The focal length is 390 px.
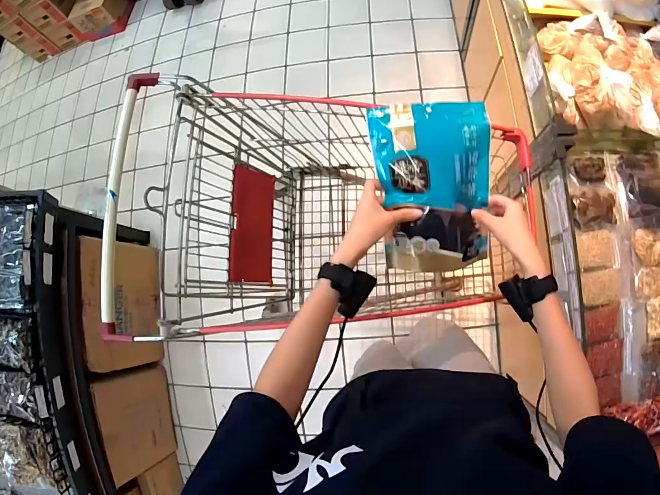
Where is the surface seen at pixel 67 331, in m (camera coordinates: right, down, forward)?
(-0.940, 0.298, 1.118)

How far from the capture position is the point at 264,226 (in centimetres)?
94.2

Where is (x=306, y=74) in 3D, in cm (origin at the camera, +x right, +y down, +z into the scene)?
(-13.7, -81.0, 172.8)

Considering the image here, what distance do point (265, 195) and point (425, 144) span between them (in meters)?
0.49

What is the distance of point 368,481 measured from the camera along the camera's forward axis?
28.3 cm

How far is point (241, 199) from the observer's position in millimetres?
856

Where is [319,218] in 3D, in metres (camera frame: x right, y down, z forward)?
(-0.030, -0.082, 1.117)

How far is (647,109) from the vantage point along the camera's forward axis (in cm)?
58.3

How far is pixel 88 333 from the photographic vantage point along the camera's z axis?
1176 millimetres

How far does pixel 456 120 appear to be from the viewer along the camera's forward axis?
0.54m

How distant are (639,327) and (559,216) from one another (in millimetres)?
319

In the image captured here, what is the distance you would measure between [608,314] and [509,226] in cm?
38.1

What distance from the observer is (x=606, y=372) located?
624 millimetres

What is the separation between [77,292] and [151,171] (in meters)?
0.85

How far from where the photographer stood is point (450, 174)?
555mm

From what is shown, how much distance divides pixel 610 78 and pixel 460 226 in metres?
0.47

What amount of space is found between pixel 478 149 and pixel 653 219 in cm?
47.3

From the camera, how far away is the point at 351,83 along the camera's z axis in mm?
1656
